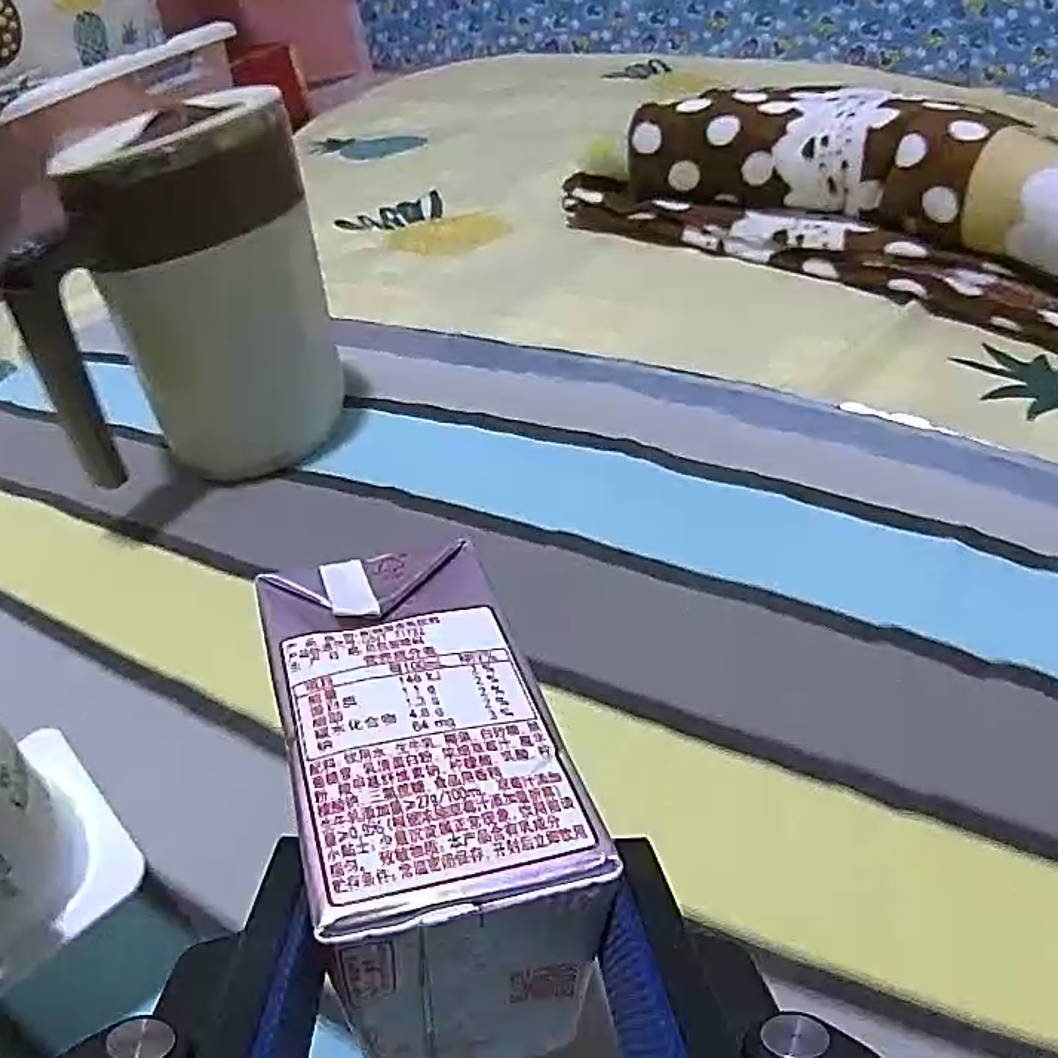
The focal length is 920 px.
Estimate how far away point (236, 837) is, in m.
0.22
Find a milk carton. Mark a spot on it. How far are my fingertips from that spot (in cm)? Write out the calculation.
Where the fingertips would meet: pixel (455, 897), depth ≈ 12.9 cm
Milk carton: pixel (441, 812), depth ≈ 11.2 cm
Forward = object depth − fingertip depth = 11.2 − 12.9 = -1.7 cm
Right of the fingertips ≈ -0.2 cm
Down from the fingertips ≈ -1.6 cm
Straight-line distance = √(forward² + right² + down²) = √((-1.7)² + (-0.2)² + (-1.6)²) = 2.3 cm
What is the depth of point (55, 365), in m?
0.27
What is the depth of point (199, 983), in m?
0.09
